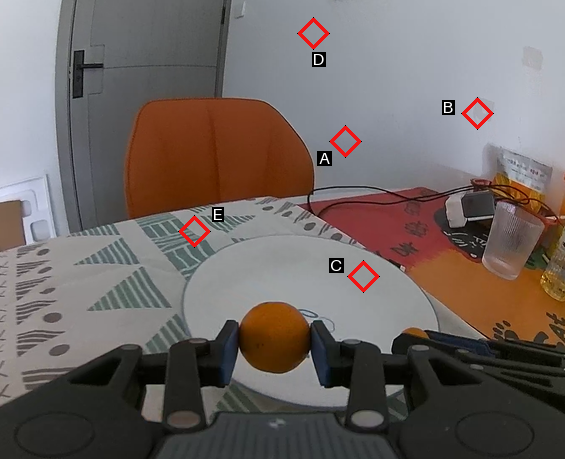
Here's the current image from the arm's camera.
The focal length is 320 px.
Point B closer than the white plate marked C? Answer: nope
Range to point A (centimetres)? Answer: 100.7 centimetres
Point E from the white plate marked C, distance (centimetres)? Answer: 21.7 centimetres
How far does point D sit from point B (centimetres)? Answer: 67.9 centimetres
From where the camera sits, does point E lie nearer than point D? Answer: yep
